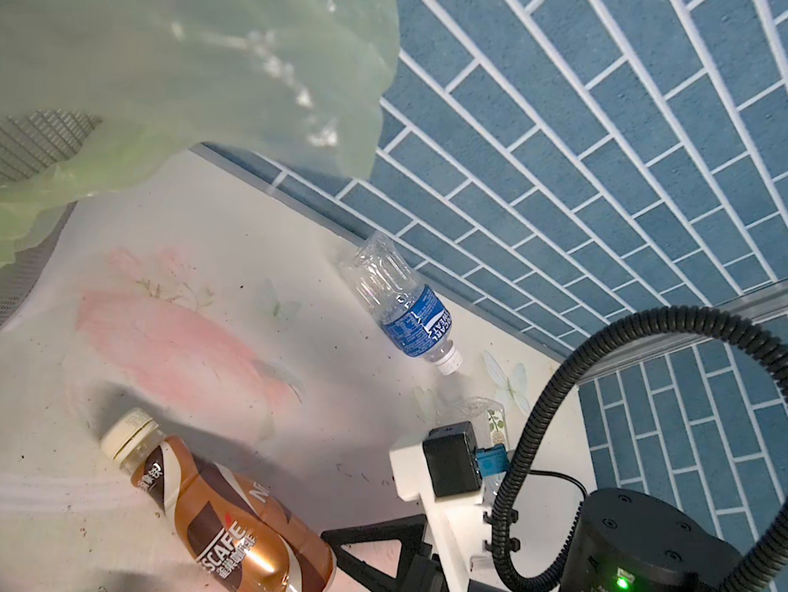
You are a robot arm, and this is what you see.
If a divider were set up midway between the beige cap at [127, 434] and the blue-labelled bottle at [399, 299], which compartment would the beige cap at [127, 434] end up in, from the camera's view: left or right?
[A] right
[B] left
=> B
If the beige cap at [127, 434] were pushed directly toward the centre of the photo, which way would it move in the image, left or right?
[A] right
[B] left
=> A
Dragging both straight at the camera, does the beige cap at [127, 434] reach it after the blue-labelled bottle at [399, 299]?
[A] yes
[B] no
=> B
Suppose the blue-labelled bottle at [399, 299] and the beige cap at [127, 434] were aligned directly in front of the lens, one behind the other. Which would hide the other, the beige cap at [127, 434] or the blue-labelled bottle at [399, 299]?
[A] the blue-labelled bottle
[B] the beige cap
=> B
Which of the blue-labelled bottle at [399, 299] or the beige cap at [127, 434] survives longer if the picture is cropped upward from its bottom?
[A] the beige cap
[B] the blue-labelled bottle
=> B
